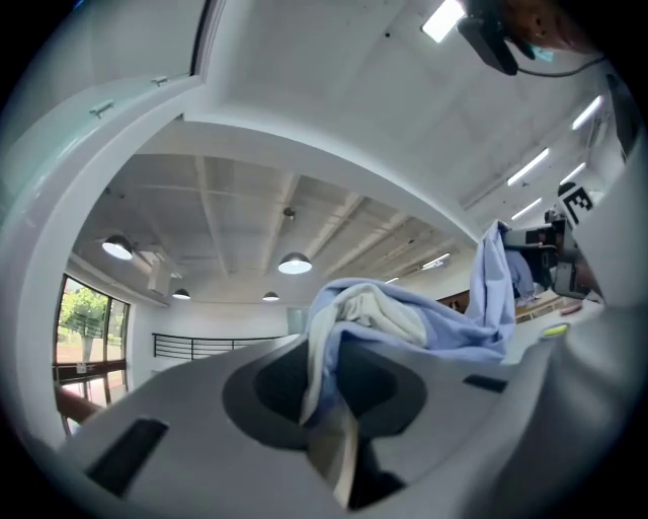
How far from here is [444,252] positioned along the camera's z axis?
16.889 ft

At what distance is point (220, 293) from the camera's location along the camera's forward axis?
190.25 inches

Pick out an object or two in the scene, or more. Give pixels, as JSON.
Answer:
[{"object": "cloth", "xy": [405, 322]}]

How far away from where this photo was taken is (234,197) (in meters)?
2.614

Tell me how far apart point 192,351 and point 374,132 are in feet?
24.409

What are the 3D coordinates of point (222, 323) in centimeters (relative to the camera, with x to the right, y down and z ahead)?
(-348.8, 219.0, 450.8)

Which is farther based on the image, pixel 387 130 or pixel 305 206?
pixel 305 206

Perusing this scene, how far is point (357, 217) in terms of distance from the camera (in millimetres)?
3845

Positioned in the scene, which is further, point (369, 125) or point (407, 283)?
point (407, 283)

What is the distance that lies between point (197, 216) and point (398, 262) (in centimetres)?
685.3

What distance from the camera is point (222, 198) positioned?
8.333 ft

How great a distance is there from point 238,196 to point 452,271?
7.630 metres

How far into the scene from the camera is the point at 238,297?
16.732 ft

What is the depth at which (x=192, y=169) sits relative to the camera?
1763 mm

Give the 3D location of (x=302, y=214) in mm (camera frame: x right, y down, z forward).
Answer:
(-486, -1087, 3465)

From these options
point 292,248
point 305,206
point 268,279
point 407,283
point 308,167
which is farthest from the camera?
point 407,283

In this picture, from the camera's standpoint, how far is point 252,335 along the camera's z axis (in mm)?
4854

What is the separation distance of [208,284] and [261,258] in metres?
2.291
